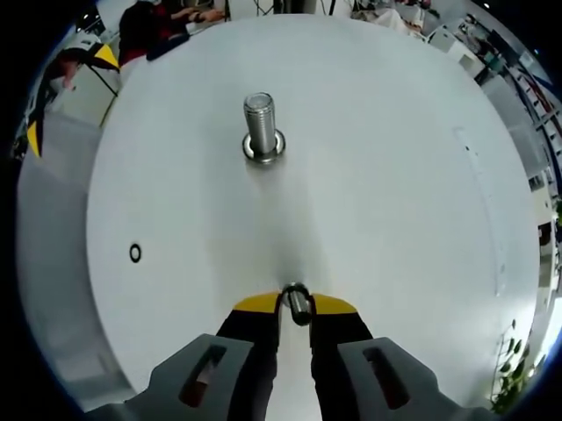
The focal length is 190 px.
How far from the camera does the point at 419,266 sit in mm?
143

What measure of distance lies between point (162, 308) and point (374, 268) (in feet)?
0.636

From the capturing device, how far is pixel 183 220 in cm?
14.7

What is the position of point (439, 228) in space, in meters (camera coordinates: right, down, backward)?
(0.164, 0.015, -0.152)

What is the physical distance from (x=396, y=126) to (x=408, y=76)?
0.574ft

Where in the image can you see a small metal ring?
(135,246)

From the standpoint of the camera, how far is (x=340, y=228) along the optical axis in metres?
0.149

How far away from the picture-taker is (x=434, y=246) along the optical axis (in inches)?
5.80

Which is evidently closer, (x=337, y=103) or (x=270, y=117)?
(x=270, y=117)

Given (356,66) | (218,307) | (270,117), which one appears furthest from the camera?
(356,66)

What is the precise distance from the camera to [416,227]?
151 millimetres

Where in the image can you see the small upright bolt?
[300, 307]

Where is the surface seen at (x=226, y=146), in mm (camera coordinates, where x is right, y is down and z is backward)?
(-58, -65, -164)

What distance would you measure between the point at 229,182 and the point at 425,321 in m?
0.240

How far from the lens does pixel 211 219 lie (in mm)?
148

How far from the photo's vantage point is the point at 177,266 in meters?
0.138

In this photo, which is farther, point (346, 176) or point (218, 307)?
point (346, 176)

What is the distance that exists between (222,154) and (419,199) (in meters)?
0.201

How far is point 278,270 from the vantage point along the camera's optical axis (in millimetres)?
140
